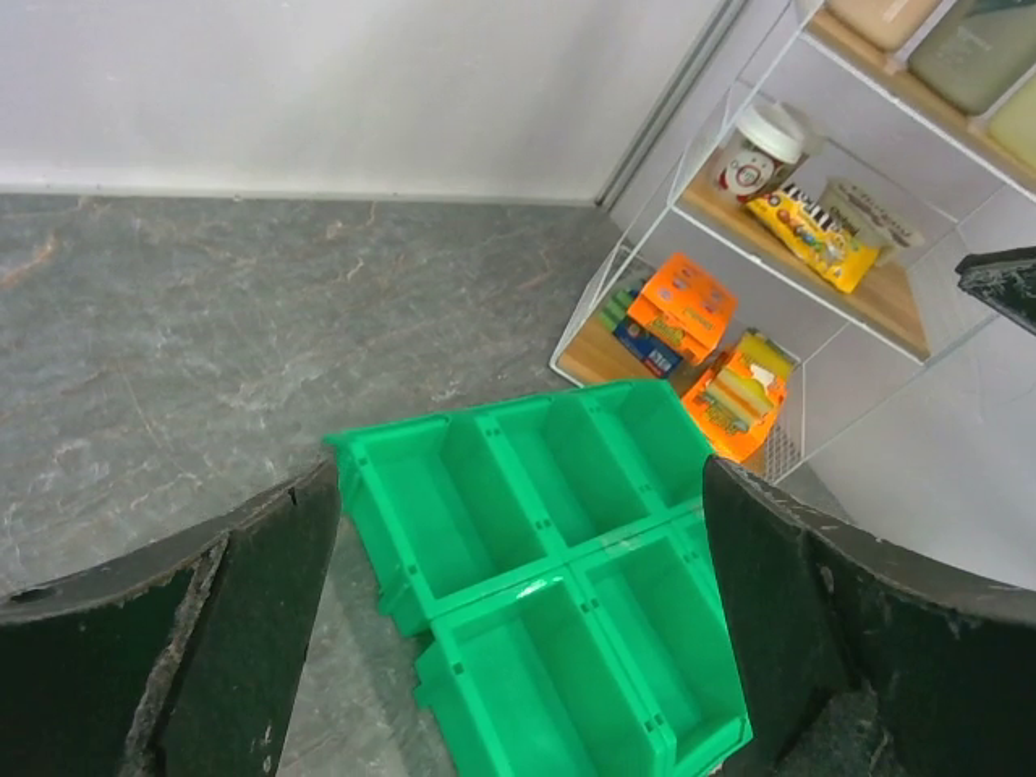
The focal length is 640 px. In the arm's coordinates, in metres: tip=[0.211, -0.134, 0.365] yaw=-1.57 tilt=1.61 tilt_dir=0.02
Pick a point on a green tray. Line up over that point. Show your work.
Green tray: pixel (526, 688)
Where the gripper would land: below the image
Gap right in the image ≈ 0.164 m
Gap up in the image ≈ 0.076 m
Image right, in the arm's axes = (cos(yaw), sin(yaw)) = (cos(-1.57), sin(-1.57)) = (0.001, -1.000)
Image up, in the arm's axes = (-sin(yaw), cos(yaw)) = (1.000, 0.001)
Move = gap right × image right + gap up × image up = 0.164 × (0.001, -1.000) + 0.076 × (1.000, 0.001) = (0.076, -0.164) m
Goal = tip + move = (0.211, -0.134) + (0.076, -0.164) = (0.287, -0.298) m
Distance to move = √(0.076² + (-0.164)²) = 0.181 m
Lined up to begin with (within 0.02 m)? 0.181 ≥ 0.02, so no
